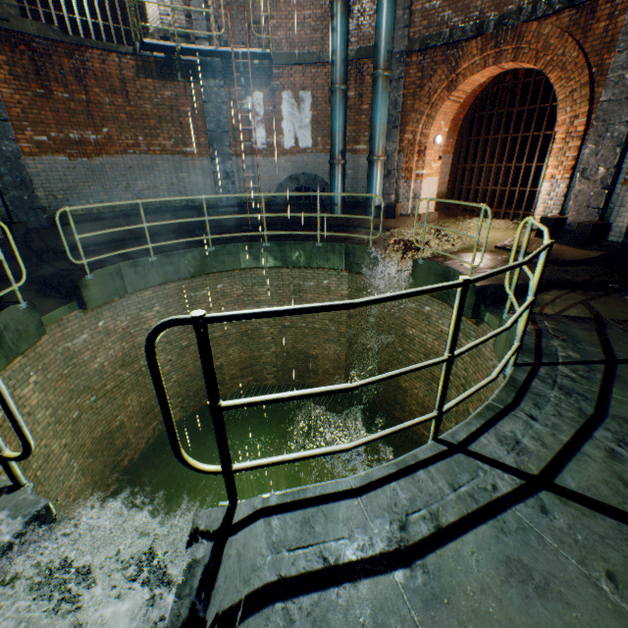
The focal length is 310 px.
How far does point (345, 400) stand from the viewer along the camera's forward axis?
1066cm

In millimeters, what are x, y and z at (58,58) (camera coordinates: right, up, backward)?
(-6280, 6280, -7715)

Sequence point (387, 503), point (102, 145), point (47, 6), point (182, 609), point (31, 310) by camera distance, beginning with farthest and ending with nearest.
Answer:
point (47, 6)
point (102, 145)
point (31, 310)
point (387, 503)
point (182, 609)

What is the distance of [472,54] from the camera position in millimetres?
7867

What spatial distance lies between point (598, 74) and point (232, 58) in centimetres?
905

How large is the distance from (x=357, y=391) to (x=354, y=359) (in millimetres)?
1151

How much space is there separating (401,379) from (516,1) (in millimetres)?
9252

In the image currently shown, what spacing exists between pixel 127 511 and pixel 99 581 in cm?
146

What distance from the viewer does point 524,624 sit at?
4.47 feet

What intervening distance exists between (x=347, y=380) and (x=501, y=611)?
8909 millimetres

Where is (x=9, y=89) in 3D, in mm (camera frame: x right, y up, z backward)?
(-6989, 5143, -7203)

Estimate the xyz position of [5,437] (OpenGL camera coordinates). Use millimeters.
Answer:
(-4611, -1840, -4691)

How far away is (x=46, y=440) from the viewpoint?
5.56 meters

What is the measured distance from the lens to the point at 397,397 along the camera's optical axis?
29.7ft

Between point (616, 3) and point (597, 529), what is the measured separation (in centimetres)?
902

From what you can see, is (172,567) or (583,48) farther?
(172,567)

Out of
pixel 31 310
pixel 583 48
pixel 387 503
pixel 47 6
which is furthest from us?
pixel 47 6

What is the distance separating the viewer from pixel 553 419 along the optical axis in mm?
2447

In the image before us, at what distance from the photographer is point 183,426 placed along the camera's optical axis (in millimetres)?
9578

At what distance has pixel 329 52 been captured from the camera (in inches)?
368

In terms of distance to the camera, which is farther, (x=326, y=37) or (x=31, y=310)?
(x=326, y=37)

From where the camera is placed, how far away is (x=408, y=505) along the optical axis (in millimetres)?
1844

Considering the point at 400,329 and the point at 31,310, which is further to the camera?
the point at 400,329
